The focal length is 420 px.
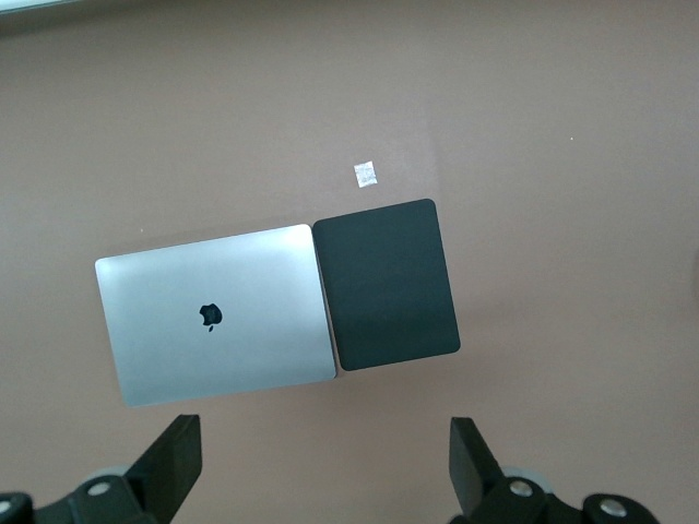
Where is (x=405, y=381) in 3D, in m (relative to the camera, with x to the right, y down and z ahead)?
(0.071, 0.155, 0.571)

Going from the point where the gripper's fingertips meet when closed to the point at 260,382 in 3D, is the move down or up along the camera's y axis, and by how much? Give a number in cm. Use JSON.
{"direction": "down", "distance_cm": 9.4}

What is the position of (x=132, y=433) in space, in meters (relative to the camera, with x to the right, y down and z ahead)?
(-0.314, 0.239, 0.599)

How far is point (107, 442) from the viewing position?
0.603 m

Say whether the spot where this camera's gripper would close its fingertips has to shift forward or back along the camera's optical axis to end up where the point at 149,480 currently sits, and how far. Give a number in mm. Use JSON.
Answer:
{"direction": "back", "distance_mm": 50}

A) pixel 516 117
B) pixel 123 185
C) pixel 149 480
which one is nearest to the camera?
pixel 149 480

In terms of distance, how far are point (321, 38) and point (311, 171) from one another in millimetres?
171

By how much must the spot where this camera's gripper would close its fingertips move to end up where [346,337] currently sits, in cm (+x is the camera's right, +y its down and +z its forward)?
(0.2, 3.3, 40.5)

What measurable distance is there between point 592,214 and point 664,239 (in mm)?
97

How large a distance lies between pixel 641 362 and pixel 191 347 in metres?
0.598

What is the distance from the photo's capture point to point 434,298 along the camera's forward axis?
559 millimetres

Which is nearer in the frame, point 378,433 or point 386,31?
point 386,31

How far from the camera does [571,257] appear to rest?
54.6 centimetres

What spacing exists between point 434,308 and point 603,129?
31.2 centimetres

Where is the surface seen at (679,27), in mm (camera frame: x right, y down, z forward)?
(400, -293, 517)

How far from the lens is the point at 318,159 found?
1.822 feet

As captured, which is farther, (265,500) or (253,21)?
(265,500)

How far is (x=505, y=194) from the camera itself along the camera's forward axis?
0.545 metres

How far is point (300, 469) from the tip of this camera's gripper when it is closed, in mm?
484

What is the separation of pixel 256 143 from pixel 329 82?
124 millimetres

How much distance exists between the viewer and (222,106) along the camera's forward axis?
557mm

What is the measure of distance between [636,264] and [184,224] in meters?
0.598

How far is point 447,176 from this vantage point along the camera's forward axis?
0.547 metres

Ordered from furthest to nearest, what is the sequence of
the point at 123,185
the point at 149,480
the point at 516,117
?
the point at 123,185 → the point at 516,117 → the point at 149,480

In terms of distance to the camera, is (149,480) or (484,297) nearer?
(149,480)

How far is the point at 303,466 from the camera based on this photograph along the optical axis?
1.933ft

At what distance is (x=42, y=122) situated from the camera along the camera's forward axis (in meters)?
0.574
